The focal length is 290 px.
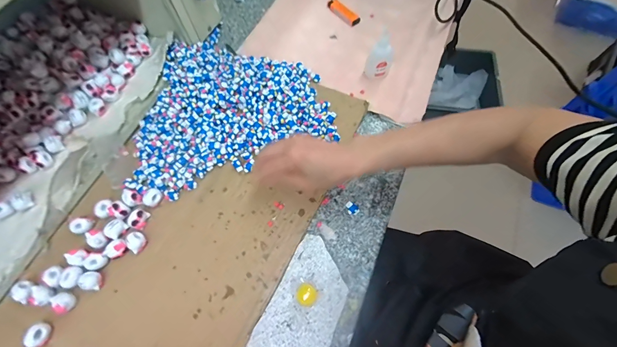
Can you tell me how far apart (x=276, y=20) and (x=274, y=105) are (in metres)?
0.255

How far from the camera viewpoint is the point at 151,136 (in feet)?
1.520

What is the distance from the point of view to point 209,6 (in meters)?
0.541

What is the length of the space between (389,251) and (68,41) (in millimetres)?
647

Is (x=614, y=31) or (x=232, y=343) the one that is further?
(x=614, y=31)

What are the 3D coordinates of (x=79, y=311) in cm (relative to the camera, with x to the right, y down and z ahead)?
(-28.9, 17.4, 36.4)

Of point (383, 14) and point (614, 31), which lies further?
point (614, 31)

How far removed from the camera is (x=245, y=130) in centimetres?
45.7

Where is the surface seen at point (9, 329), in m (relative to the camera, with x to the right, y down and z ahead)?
(-0.373, 0.195, 0.360)

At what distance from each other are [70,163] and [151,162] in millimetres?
116

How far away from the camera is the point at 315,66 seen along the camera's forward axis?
0.543 meters

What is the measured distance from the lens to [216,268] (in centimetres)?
38.5

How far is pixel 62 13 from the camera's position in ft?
1.727

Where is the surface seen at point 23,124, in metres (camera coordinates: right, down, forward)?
(-0.454, -0.079, 0.462)

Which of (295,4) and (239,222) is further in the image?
(295,4)

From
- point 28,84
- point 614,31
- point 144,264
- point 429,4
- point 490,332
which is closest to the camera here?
point 490,332

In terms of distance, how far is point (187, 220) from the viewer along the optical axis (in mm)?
412

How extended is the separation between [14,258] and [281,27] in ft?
1.898

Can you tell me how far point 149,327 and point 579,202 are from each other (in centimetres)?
47.6

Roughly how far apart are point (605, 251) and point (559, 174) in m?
0.083

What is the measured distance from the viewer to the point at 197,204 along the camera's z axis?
423mm

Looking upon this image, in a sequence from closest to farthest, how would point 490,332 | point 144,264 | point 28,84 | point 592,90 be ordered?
1. point 490,332
2. point 144,264
3. point 28,84
4. point 592,90

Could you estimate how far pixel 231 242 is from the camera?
0.399m
